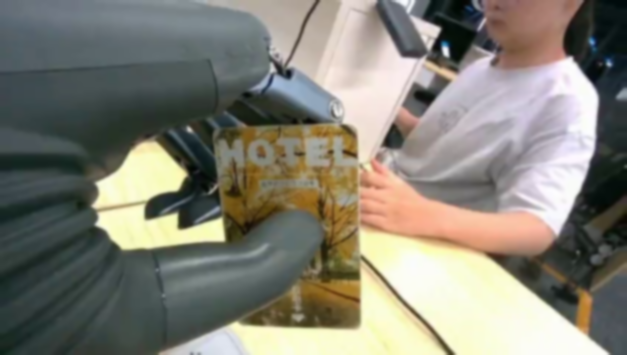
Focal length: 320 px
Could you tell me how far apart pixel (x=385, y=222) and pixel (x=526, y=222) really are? Around 209 millimetres.
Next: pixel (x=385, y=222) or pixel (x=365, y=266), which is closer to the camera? Pixel (x=365, y=266).
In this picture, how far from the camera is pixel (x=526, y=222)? Around 452 millimetres.
